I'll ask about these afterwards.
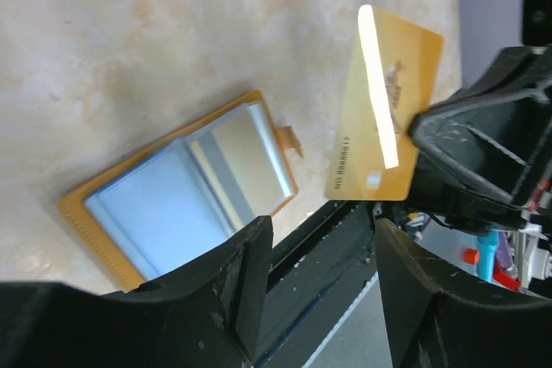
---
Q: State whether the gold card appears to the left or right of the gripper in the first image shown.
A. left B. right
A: B
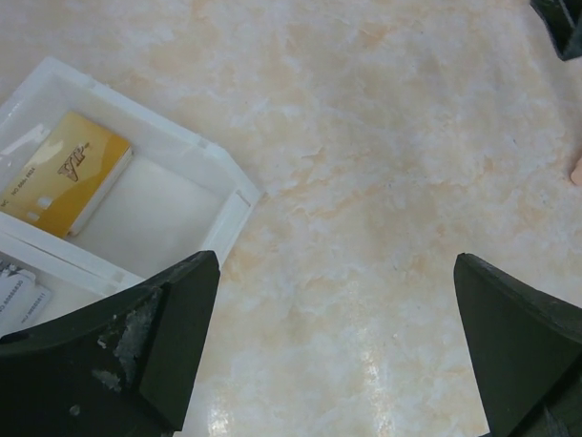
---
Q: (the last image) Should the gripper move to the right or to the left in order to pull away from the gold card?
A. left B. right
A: B
